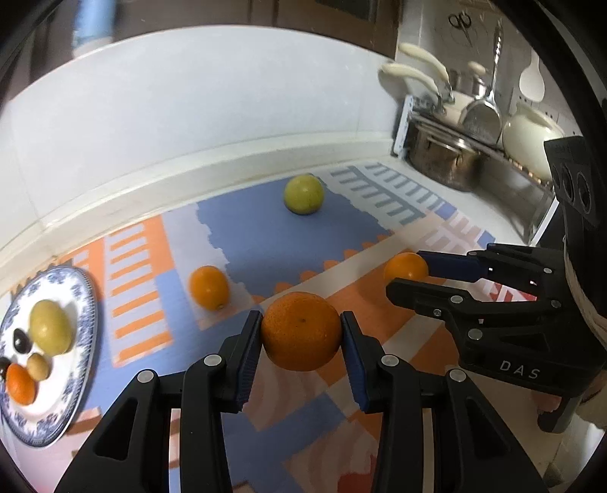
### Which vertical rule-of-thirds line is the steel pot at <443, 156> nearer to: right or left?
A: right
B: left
A

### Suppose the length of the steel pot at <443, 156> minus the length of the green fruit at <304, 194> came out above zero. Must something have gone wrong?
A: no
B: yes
A

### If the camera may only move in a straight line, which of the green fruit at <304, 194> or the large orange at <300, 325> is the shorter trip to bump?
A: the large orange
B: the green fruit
A

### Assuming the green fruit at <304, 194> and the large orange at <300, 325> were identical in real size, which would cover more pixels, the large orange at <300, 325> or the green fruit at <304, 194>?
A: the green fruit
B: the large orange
B

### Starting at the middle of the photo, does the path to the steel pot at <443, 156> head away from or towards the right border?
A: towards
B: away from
A

